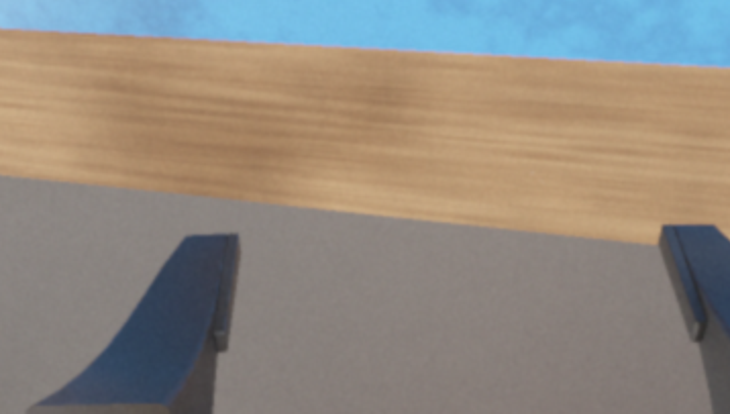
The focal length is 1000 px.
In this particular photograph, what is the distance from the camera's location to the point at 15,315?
1932 mm

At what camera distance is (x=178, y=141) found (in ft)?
1.276

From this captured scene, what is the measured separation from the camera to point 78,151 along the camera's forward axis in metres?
0.410

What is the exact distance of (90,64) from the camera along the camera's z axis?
370 millimetres

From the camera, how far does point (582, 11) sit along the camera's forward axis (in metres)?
0.295

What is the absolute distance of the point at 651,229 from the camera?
0.355 meters

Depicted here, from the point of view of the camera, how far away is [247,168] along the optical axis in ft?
1.277

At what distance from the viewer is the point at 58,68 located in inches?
14.83

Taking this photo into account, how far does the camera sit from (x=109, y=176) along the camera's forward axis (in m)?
0.417
